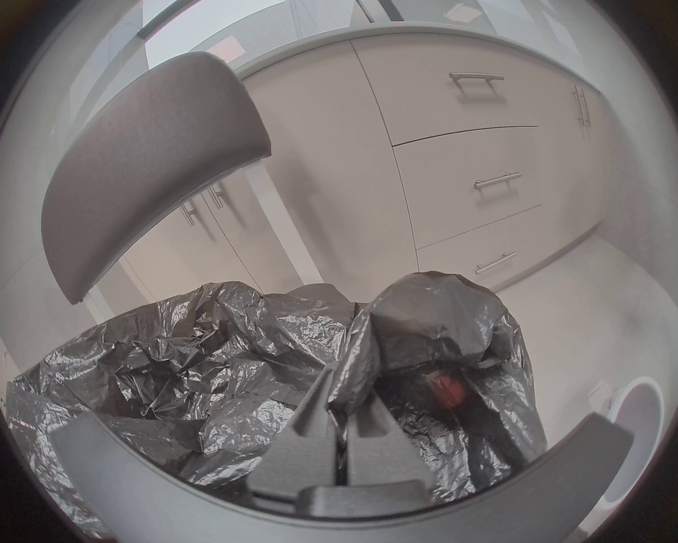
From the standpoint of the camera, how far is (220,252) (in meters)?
0.37

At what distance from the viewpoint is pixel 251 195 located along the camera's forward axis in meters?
0.32

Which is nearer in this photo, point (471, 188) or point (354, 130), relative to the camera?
point (354, 130)

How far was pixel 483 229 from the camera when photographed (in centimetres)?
37.5

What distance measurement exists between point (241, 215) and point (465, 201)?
1.578 feet

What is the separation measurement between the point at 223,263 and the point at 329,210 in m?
0.27

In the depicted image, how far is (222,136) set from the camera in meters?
0.14

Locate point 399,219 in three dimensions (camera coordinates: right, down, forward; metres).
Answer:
(0.126, -0.108, 0.358)

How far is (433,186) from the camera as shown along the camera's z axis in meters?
0.32

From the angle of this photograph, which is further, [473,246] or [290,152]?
[473,246]

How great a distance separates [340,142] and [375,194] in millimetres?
116

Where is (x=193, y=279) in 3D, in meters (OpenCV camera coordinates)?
(-0.375, 0.019, 0.396)

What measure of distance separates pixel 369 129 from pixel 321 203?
0.532 feet

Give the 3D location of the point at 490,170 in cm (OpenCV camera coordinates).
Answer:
(34.1, -22.7, 30.1)

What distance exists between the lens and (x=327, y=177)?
31.1cm

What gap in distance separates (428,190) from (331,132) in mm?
217

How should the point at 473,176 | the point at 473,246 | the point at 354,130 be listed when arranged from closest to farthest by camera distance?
1. the point at 354,130
2. the point at 473,176
3. the point at 473,246

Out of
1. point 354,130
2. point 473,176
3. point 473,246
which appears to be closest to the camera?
point 354,130

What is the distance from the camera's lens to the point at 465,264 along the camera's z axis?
1.392ft

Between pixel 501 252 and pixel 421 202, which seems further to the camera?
pixel 501 252

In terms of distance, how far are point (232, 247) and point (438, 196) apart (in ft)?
1.49

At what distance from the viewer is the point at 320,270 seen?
1.345 ft

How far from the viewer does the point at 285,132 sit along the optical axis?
0.26 metres
